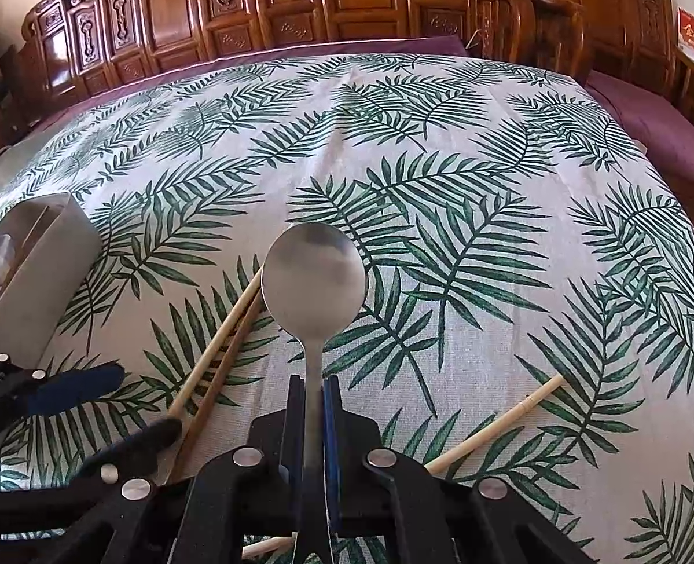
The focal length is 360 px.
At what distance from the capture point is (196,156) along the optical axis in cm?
31.4

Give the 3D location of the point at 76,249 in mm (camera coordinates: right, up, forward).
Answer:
(-201, 27, 211)

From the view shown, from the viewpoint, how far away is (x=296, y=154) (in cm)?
29.1

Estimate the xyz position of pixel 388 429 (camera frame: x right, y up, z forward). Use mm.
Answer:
(19, -64, 146)

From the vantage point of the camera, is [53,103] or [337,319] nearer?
[337,319]

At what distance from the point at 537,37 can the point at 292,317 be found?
65.7cm

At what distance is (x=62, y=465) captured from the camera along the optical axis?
0.132m

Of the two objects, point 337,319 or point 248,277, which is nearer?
point 337,319

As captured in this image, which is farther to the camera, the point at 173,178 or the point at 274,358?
the point at 173,178

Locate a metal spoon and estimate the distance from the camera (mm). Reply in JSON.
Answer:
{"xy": [315, 280], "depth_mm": 146}

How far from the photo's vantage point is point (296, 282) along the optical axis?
0.473 ft

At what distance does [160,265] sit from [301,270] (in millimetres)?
134

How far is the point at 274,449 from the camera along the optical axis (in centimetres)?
8.2

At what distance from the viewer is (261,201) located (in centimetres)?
25.2

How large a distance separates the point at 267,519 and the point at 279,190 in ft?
0.764

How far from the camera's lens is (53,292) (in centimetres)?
19.1

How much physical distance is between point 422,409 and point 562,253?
0.139 meters

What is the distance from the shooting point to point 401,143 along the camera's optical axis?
288mm
